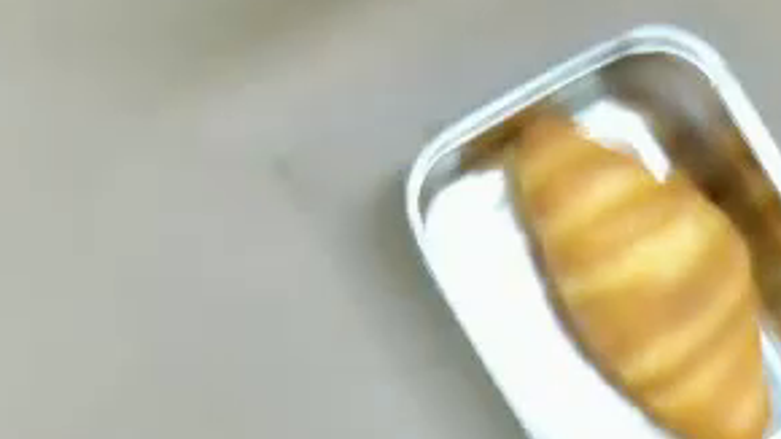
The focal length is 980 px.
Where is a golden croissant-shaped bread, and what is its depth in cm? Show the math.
Location: (650, 267)
Opposite edges: (517, 146), (768, 398)
Span in the image = sqrt((768 - 517)^2 + (398 - 146)^2) = 356 px
Real span: about 13.4 cm
Distance from the camera = focal length * real span / span in the image = 980 * 13.4 / 356 = 36.9 cm
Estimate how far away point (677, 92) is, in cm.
34.7
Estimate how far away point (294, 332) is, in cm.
35.7
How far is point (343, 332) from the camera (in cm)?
36.0
